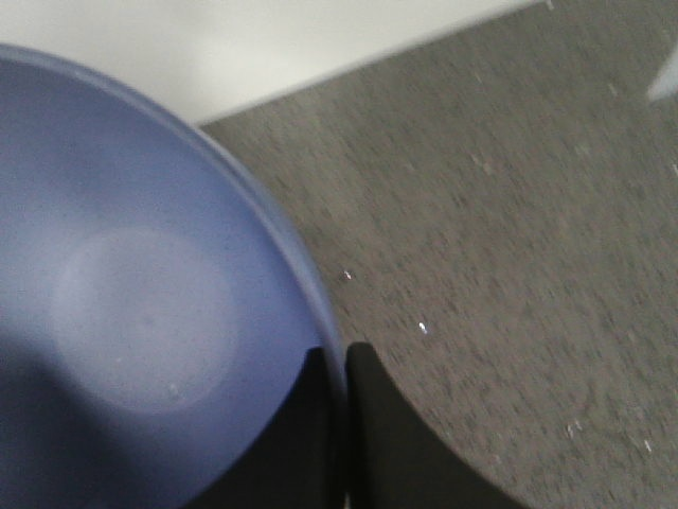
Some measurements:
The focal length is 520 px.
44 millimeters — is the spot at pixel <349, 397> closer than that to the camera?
no
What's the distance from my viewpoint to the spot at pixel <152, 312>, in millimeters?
145 millimeters
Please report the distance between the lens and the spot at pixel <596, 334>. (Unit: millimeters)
307 millimeters
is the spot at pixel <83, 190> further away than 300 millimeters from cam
no
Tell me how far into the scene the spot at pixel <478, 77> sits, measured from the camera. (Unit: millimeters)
382 millimeters
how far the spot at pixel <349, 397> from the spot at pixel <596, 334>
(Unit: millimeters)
256 millimeters
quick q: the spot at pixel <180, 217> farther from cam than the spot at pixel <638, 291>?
no
